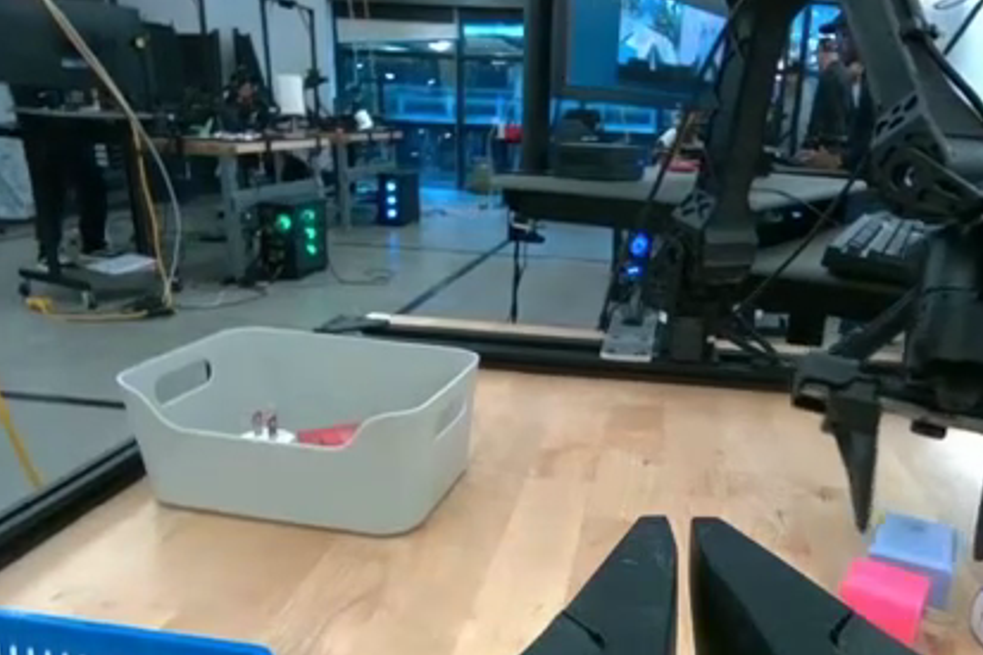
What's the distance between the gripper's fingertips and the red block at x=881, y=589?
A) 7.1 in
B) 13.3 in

B)

